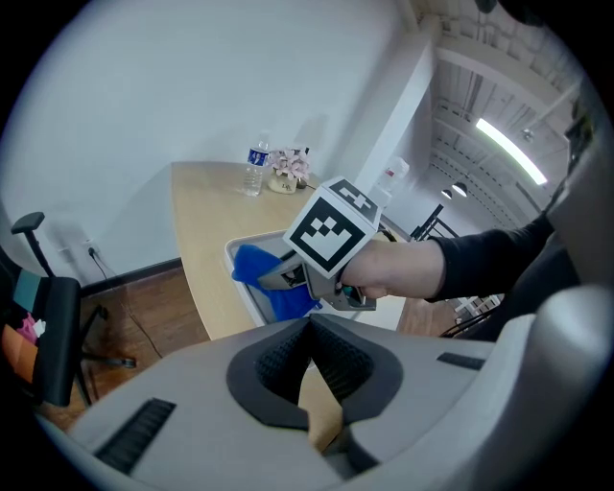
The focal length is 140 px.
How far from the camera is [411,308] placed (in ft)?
5.090

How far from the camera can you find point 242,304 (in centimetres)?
21.6

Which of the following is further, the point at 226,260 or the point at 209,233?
the point at 209,233

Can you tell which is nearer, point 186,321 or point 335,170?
point 186,321

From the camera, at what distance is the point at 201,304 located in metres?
0.187

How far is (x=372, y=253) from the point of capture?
13.7 cm

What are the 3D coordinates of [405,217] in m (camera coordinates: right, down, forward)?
(3.001, -0.820, 4.036)

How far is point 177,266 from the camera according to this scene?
2.669 ft

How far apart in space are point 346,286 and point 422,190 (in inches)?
200.68

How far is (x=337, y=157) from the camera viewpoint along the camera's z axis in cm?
124.5

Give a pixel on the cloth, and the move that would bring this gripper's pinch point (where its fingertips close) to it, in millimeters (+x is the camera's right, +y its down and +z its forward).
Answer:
(257, 266), offset (-90, -17, 109)

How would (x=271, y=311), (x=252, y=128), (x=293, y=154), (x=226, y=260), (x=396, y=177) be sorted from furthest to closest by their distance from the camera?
(x=396, y=177), (x=252, y=128), (x=293, y=154), (x=226, y=260), (x=271, y=311)

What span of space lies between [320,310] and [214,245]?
256mm

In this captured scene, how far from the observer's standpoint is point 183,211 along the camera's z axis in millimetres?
305

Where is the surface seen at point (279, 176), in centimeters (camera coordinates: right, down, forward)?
(-12.3, -27.2, 55.5)

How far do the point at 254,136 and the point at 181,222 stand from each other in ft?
2.184

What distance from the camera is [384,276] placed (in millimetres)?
133

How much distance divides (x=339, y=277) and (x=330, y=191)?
0.086 m
